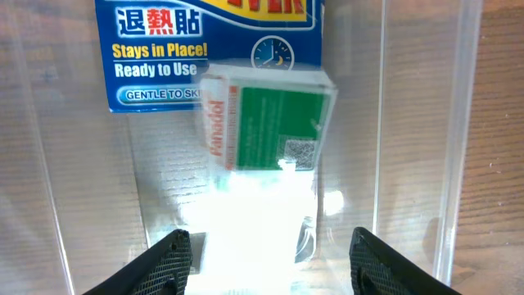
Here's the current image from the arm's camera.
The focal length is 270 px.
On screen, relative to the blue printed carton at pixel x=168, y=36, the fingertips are lower.
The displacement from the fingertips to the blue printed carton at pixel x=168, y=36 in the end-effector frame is 4.2 centimeters to the left, 6.5 centimeters up and 5.7 centimeters forward.
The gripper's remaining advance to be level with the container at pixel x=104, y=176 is 6.4 centimeters.
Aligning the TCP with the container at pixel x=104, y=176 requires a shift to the left.
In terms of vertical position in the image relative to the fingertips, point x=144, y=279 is further down.
